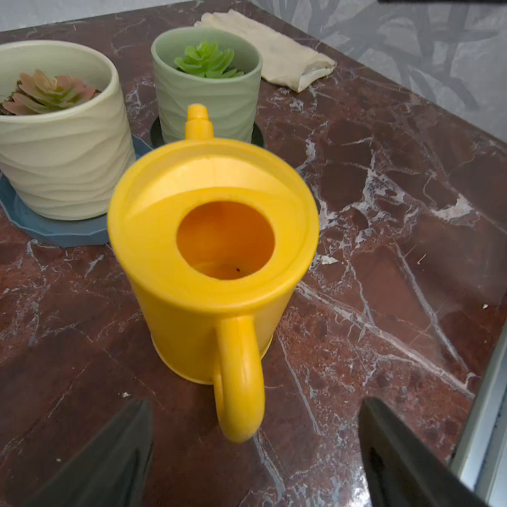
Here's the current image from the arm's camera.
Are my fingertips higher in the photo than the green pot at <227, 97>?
No.
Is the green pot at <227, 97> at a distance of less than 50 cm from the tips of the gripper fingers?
Yes.
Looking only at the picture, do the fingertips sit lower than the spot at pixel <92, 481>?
No.
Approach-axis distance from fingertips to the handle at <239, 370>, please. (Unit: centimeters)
Roughly 1.3 cm.
